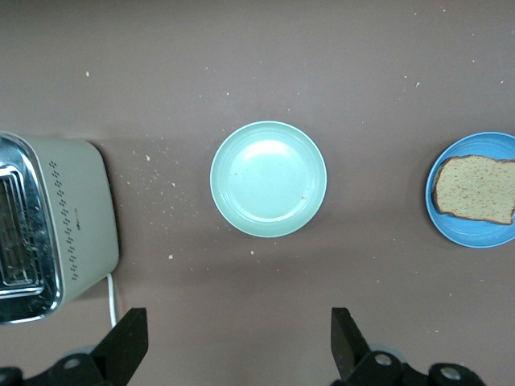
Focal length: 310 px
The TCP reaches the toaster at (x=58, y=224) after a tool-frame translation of 25 cm to the left, 0 cm up and 24 cm forward.
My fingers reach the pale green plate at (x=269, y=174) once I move 3 cm to the right, 7 cm up and 38 cm forward.
